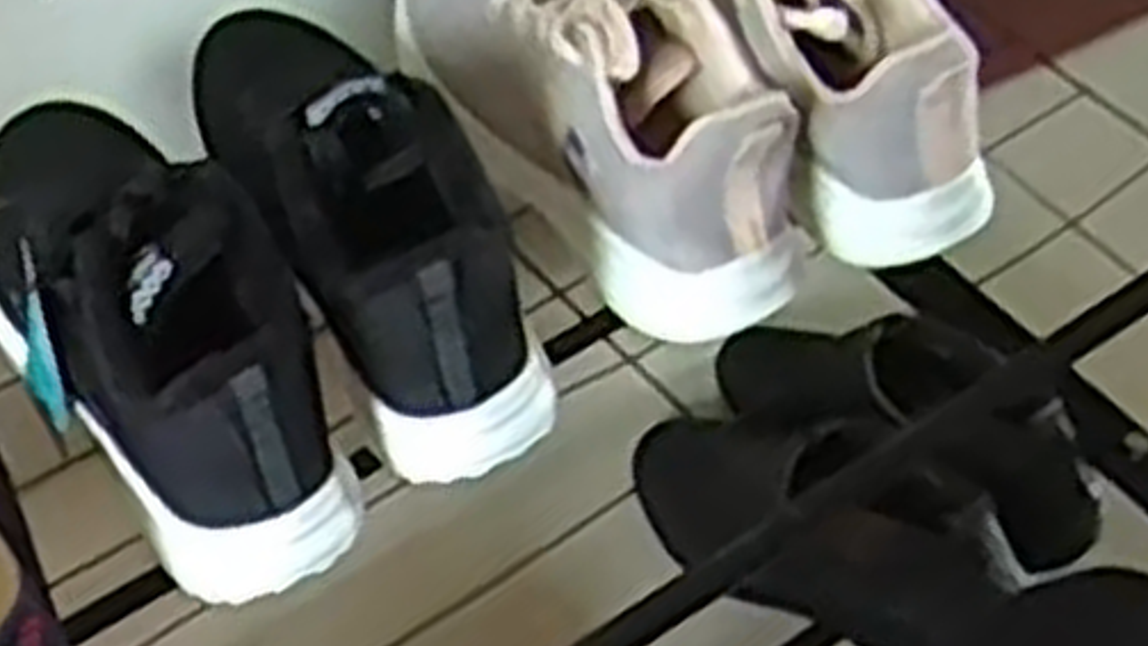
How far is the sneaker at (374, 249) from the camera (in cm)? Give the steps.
Edge pixels: (259, 11), (518, 461)
Physical span across the line of sight ≈ 20.6 cm
Apparent span = √((518 - 259)² + (461 - 11)²) = 519 px
Focal length ≈ 1830 px
Distance = focal length · physical span / apparent span = 1830 · 20.6 / 519 = 72.6 cm
